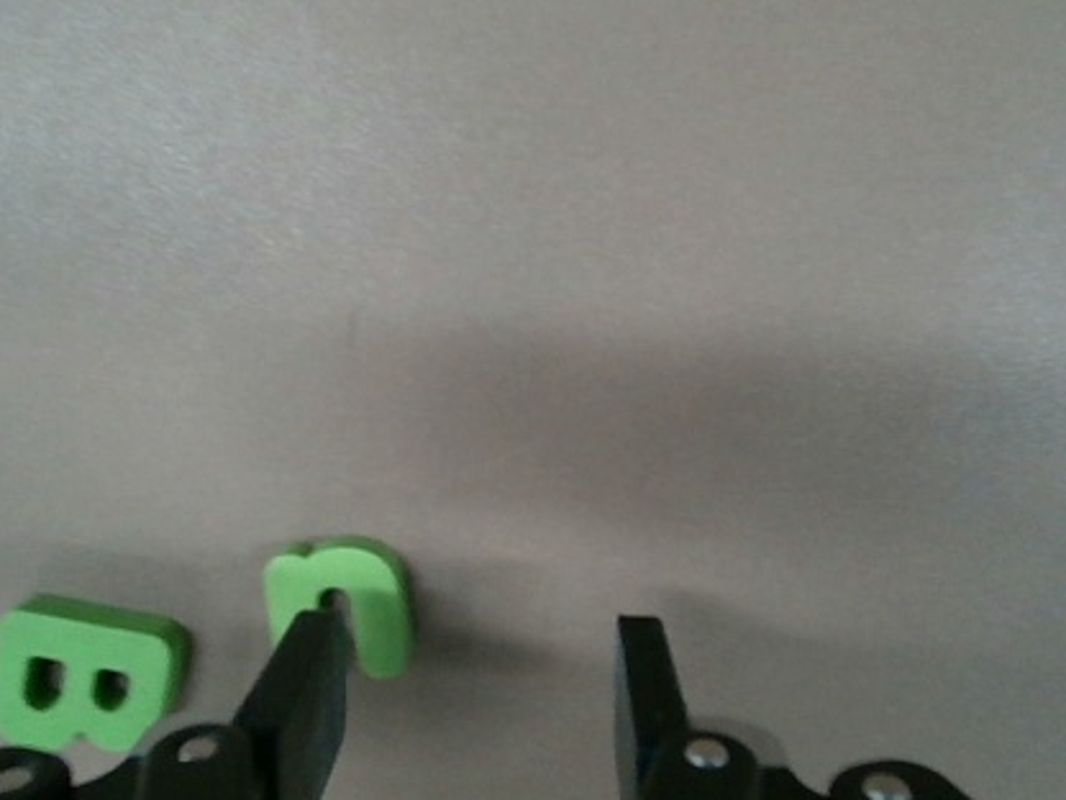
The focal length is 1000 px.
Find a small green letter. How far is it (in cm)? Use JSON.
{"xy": [88, 670], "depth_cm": 17.4}
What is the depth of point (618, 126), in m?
0.178
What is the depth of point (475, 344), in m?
0.180
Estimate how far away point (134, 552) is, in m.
0.180
